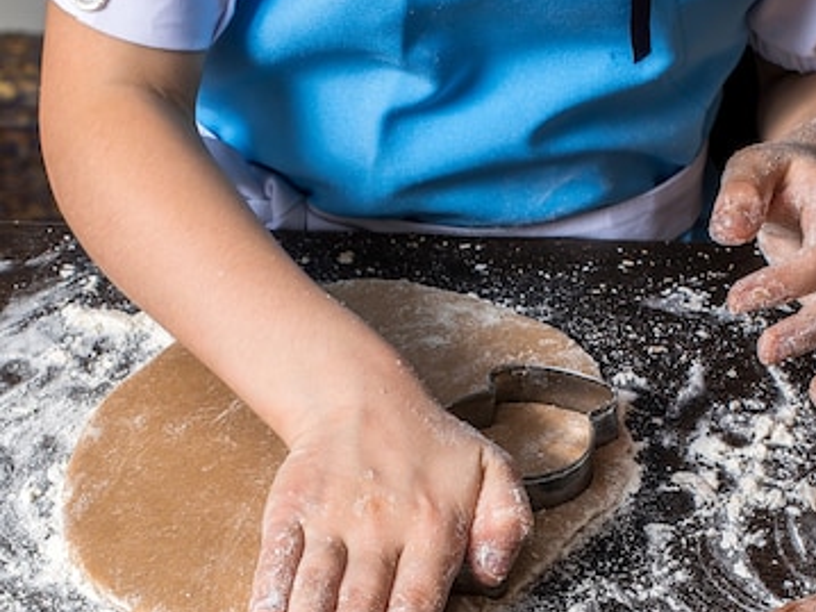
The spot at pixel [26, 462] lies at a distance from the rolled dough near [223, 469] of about 8.7 cm.
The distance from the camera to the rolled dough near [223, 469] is 103.9 cm.
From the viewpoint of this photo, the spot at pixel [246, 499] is 102.3 cm away.
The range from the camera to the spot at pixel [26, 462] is 105.8 cm.
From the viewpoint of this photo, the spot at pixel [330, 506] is 97.6 cm away.
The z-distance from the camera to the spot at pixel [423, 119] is 118.0 cm.
